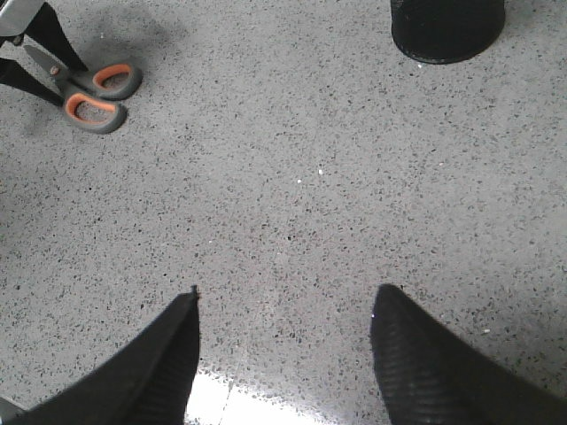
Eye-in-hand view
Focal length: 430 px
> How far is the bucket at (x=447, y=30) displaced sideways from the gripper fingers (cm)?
right 12.1 centimetres
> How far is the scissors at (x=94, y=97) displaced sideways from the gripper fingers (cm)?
left 18.0 centimetres
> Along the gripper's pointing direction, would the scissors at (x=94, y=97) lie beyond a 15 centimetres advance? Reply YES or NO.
YES
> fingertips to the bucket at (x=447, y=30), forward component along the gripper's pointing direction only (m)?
0.245 metres
